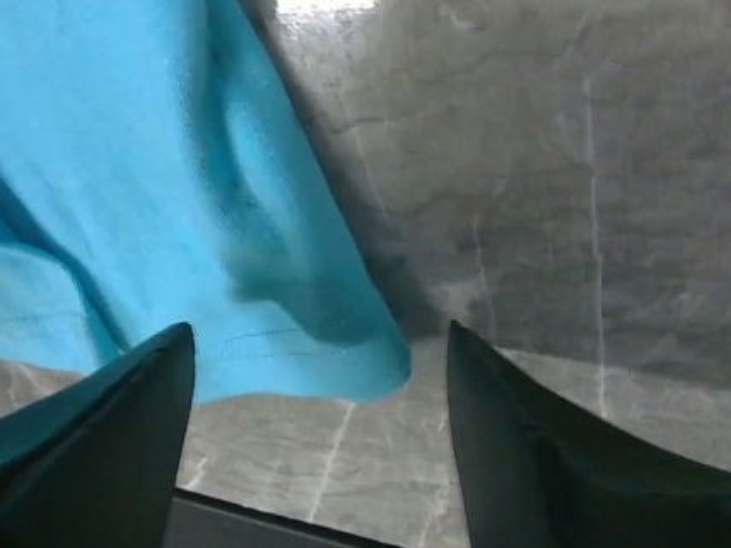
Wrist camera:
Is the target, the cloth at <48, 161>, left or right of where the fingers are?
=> left
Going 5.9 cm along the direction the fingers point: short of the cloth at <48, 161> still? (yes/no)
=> no
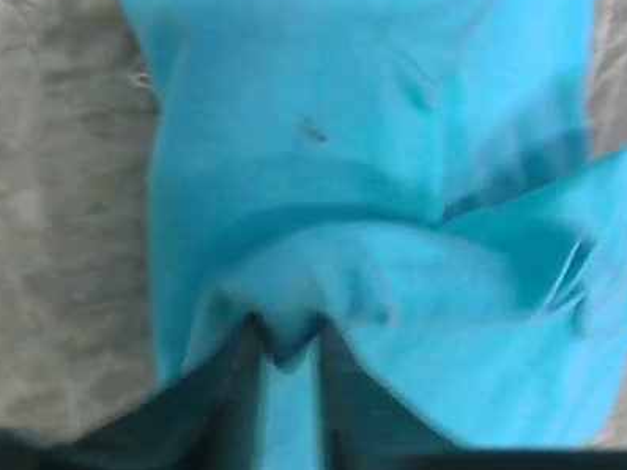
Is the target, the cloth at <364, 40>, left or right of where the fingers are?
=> right
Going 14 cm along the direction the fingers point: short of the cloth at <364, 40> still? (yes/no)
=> no
